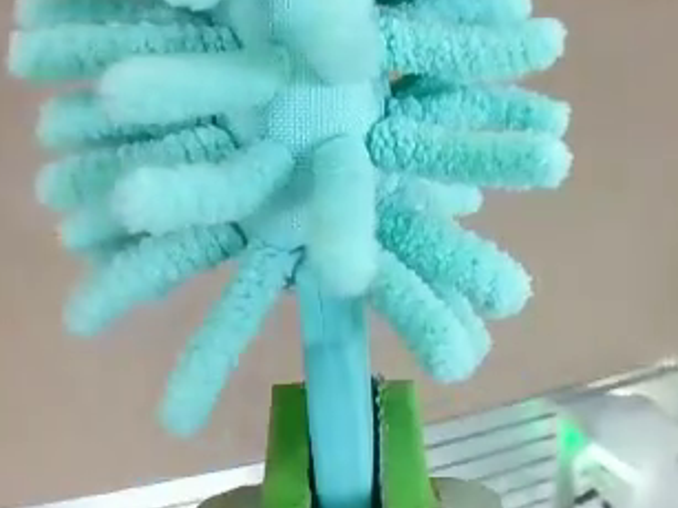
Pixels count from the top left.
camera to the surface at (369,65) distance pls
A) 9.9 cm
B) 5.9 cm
A
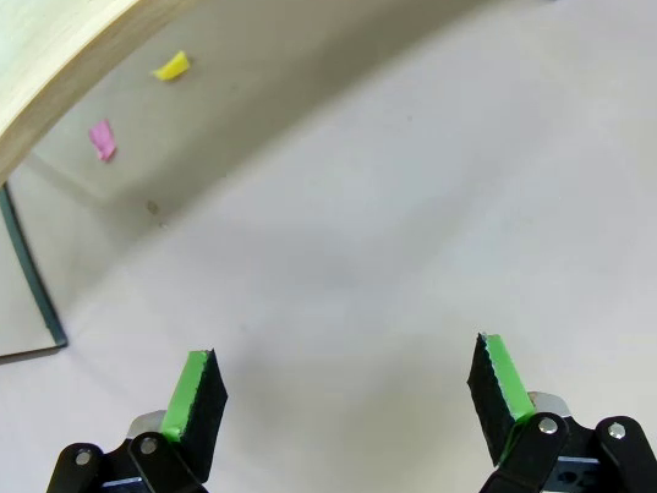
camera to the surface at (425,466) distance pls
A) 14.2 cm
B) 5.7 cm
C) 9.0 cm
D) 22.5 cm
D
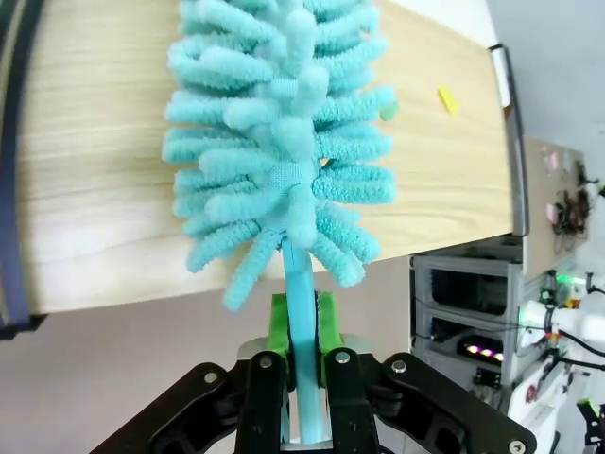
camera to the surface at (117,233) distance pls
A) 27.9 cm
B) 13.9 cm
B
